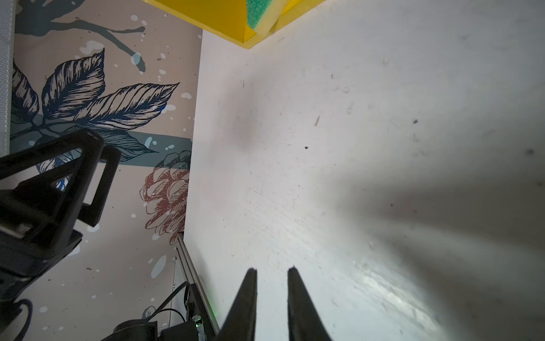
Which one's further back, the surface at (163,257) or the surface at (352,271)? Return JSON. Answer: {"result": "surface at (163,257)"}
Say how far the surface at (352,271) is from the surface at (471,90). Report lengths in m. Return JSON. Answer: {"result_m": 0.107}
I want to know how far the surface at (378,156) is from the camera. Report lengths in m. Return JSON. Answer: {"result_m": 0.113}
Which one is more distant from the lens: the surface at (302,172) or the surface at (476,286)? Return JSON. Answer: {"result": "surface at (302,172)"}
I want to know how far the surface at (467,256) is from the camera. Report lengths in m. Return JSON. Answer: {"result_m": 0.081}
What's the depth of the surface at (471,90) in this frame? Report lengths in m. Return JSON. Answer: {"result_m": 0.083}
